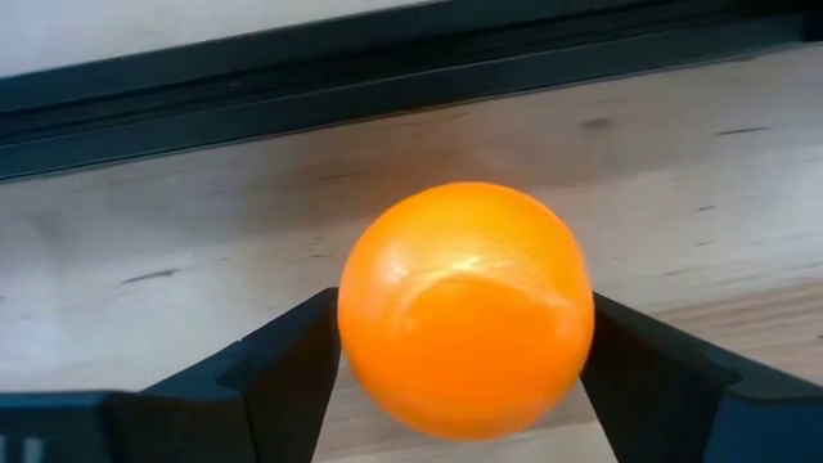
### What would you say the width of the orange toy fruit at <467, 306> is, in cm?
About 4.8 cm

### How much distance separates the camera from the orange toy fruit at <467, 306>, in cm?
About 7.2 cm

